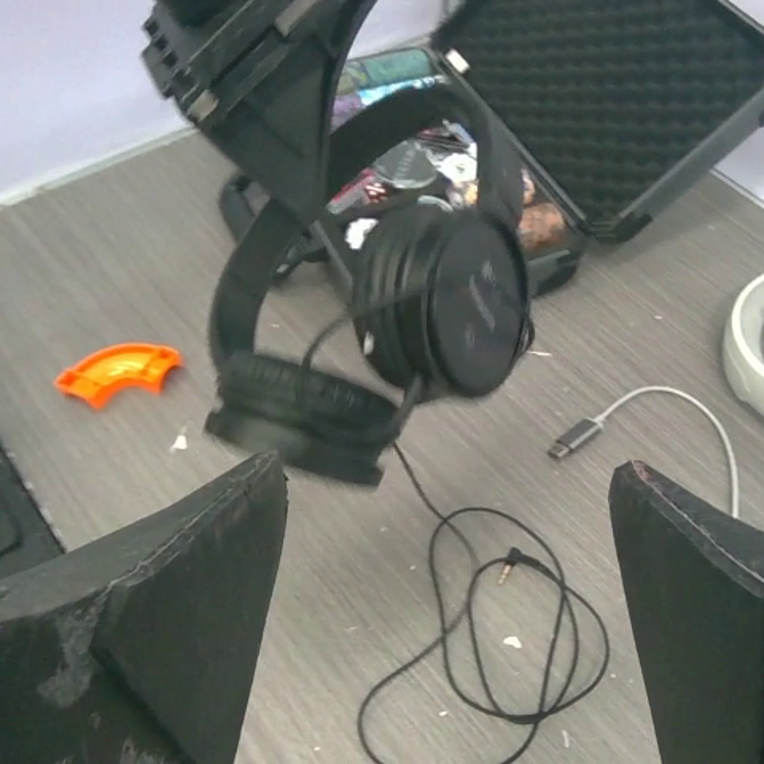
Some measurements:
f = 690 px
Query: How far off are the gripper fingertips from the black headphones near (441, 322) in cm? Answer in JSON.
Result: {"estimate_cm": 8}
